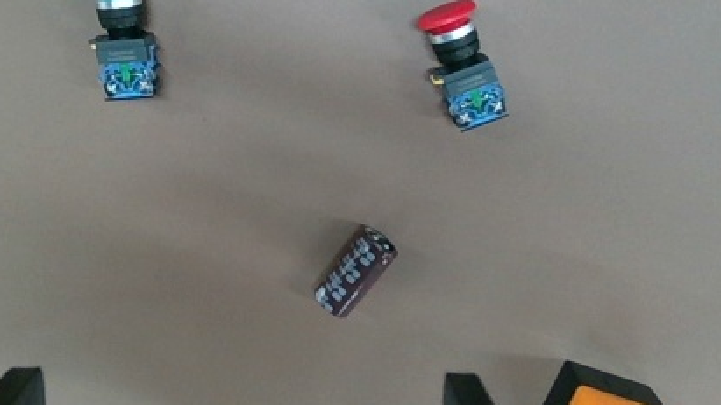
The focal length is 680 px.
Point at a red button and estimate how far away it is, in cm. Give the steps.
Position in the image: (449, 16)
Opposite edges: (421, 28), (476, 5)
Span in pixels = √((476 - 421)² + (28 - 5)²) = 60 px
Physical span ≈ 3.6 cm
Distance = focal length × physical span / span in pixels = 680 × 3.6 / 60 = 40.8 cm
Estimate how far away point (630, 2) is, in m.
0.437
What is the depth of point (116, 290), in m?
0.515
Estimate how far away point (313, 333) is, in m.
0.515
